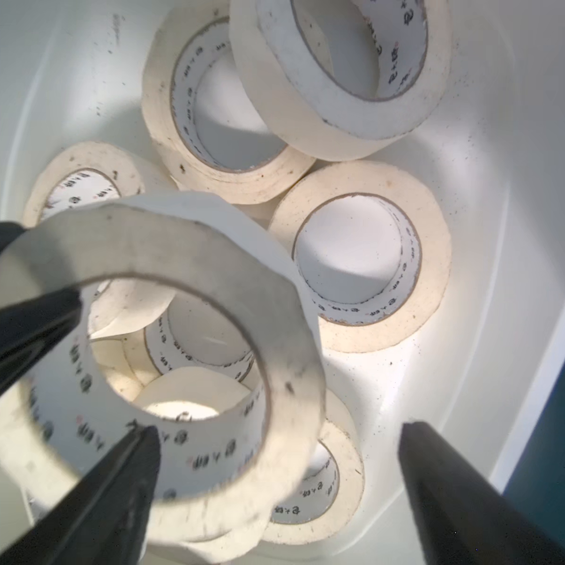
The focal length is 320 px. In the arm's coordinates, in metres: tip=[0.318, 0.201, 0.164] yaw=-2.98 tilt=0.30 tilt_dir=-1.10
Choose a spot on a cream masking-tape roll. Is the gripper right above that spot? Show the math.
Cream masking-tape roll: at (330, 122)
Going straight down, the gripper lands at: (271, 454)
Error right in the image: about 0.020 m
Error up in the image: about 0.107 m
Image right, in the arm's axes = (cos(yaw), sin(yaw)) = (cos(-2.98), sin(-2.98)) = (-0.987, -0.161)
Image up, in the arm's axes = (-sin(yaw), cos(yaw)) = (0.161, -0.987)
Move = error right * image right + error up * image up = 0.020 * (-0.987, -0.161) + 0.107 * (0.161, -0.987) = (-0.003, -0.109) m
Target = tip + move = (0.318, 0.201) + (-0.003, -0.109) = (0.315, 0.092) m
Length of the move = sqrt((-0.003)^2 + (-0.109)^2) = 0.109 m
Lined up (within 0.02 m)? 0.109 >= 0.02, so no
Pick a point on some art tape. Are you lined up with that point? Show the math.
Art tape: at (94, 173)
Going straight down, the gripper lands at: (271, 454)
Error right in the image: about -0.121 m
Error up in the image: about 0.089 m
Image right, in the arm's axes = (cos(yaw), sin(yaw)) = (cos(-2.98), sin(-2.98)) = (-0.987, -0.161)
Image up, in the arm's axes = (-sin(yaw), cos(yaw)) = (0.161, -0.987)
Move = error right * image right + error up * image up = -0.121 * (-0.987, -0.161) + 0.089 * (0.161, -0.987) = (0.134, -0.068) m
Target = tip + move = (0.318, 0.201) + (0.134, -0.068) = (0.452, 0.133) m
Length of the move = sqrt(0.134^2 + (-0.068)^2) = 0.150 m
Lined up (within 0.02 m)? 0.150 >= 0.02, so no
